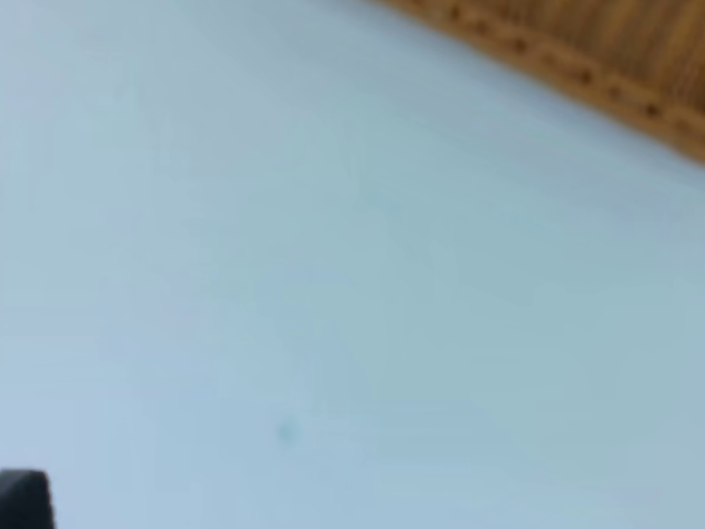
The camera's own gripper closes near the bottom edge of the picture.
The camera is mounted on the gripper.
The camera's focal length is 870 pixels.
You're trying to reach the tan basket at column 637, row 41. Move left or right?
right
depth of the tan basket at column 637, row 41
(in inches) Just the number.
13.7
